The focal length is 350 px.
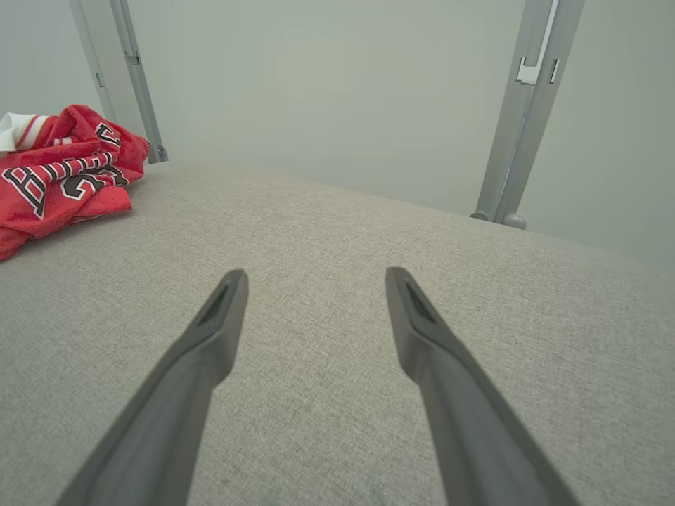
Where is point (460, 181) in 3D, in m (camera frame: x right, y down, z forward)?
(0.237, -0.137, 0.691)

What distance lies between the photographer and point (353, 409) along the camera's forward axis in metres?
0.20

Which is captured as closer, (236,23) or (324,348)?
(324,348)

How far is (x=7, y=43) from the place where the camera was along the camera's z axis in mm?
699

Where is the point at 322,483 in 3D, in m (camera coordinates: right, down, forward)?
(-0.007, 0.112, 0.168)

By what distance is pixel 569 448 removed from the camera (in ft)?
0.60

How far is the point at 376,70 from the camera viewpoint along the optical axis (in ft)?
2.17

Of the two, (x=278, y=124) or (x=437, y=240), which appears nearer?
(x=437, y=240)

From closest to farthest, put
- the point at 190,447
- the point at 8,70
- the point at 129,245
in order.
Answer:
the point at 190,447
the point at 129,245
the point at 8,70

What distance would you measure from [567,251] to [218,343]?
0.37 m

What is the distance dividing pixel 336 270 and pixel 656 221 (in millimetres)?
576

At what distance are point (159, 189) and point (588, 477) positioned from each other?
19.87 inches

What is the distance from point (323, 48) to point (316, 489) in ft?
2.41

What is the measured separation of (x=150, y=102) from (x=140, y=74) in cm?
8.0

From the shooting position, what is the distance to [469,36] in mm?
568

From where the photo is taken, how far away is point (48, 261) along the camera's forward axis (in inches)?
12.45

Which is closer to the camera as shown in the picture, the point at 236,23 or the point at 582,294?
the point at 582,294

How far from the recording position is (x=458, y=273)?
11.90 inches

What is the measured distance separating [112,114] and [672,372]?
1249mm

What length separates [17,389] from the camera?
208 mm

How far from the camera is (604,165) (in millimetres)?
578

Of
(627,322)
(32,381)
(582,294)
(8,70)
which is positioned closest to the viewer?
(32,381)

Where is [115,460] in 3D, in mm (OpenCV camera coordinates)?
(-36, 34, 53)
